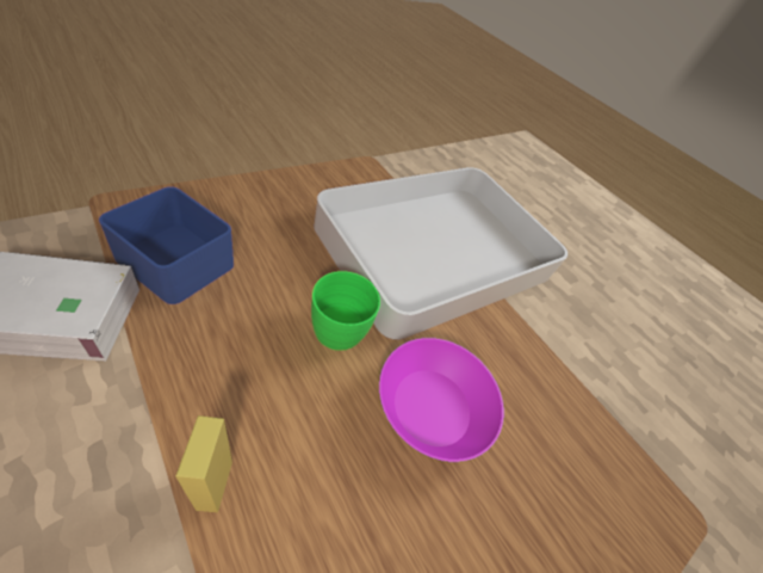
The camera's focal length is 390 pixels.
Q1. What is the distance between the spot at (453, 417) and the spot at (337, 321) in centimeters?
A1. 16.3

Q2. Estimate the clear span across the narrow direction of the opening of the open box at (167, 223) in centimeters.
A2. 8.5

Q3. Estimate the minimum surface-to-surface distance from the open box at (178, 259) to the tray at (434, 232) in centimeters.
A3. 12.0

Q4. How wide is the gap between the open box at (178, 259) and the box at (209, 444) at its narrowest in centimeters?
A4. 17.5

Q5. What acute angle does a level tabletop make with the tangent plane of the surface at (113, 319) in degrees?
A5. 90

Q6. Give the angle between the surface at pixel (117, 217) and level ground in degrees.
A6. 89

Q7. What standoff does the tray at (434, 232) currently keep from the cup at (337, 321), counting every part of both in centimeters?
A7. 0.8

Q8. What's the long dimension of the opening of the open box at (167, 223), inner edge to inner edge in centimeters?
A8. 9.7

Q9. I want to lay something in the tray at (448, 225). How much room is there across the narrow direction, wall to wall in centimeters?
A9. 21.7

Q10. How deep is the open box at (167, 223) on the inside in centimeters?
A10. 5.6

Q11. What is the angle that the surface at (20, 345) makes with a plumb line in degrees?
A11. 0

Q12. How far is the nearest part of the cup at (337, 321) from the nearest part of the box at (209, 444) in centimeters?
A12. 13.6

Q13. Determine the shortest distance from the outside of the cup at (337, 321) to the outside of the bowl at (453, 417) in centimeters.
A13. 3.5

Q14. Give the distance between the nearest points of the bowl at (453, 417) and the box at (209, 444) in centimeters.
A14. 13.4

